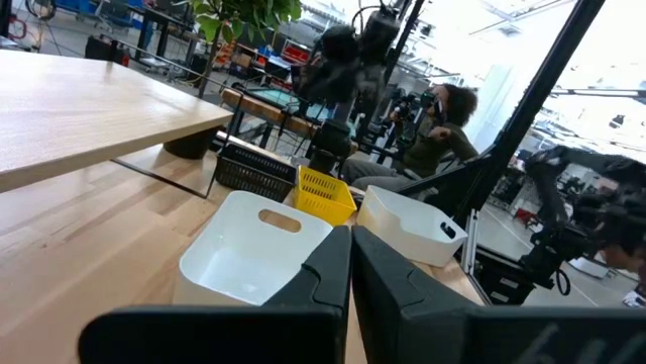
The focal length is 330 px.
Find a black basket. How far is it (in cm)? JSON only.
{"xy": [249, 172], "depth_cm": 60.1}
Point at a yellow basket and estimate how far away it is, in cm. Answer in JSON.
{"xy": [330, 202], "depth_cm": 60.8}
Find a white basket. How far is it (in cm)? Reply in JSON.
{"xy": [240, 261], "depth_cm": 42.1}
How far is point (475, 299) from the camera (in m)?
0.607
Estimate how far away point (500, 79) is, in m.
3.852
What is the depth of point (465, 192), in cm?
79.2
